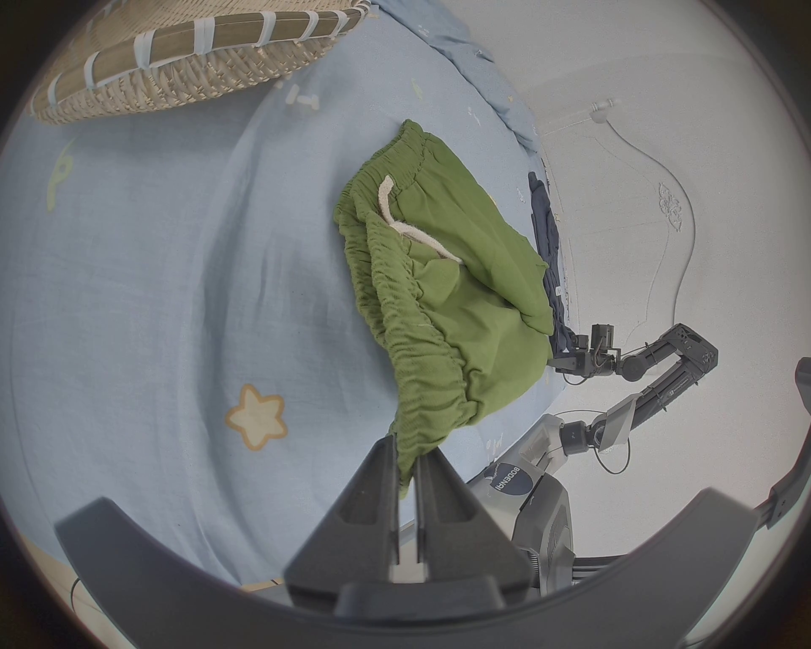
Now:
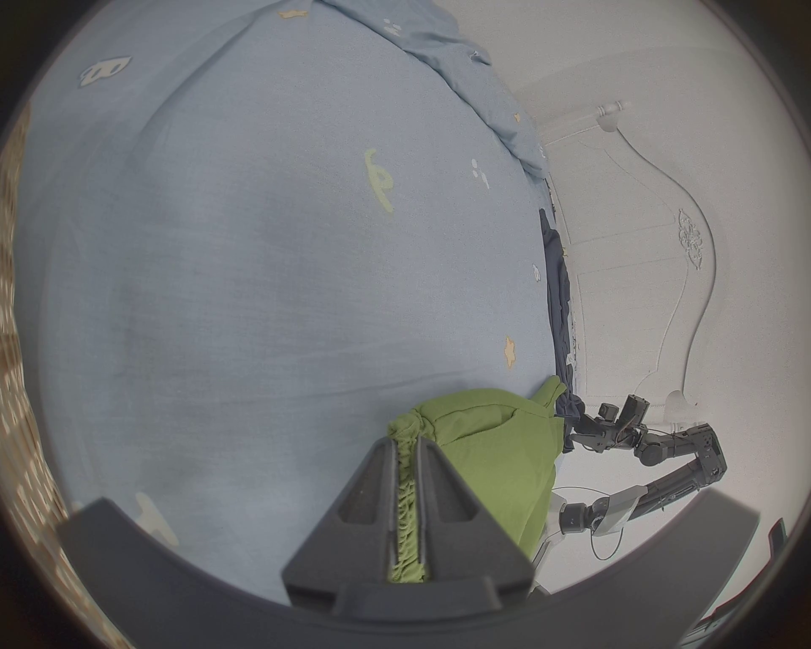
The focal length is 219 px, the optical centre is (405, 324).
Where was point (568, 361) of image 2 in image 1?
[558, 292]
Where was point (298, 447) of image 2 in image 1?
[382, 126]
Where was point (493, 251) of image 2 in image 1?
[480, 150]
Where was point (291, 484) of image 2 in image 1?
[376, 133]
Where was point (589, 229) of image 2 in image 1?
[579, 200]
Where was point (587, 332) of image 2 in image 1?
[578, 287]
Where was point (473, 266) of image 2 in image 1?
[464, 143]
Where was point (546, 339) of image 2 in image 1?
[531, 242]
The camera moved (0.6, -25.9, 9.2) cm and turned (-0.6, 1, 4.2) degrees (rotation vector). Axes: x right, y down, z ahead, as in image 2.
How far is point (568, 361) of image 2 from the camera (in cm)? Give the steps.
In image 1: (558, 292)
Lens distortion: too large to triangulate
Estimated depth ≈ 54.6 cm
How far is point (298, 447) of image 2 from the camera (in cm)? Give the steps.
In image 1: (382, 126)
Lens distortion: too large to triangulate
Estimated depth ≈ 8.4 cm
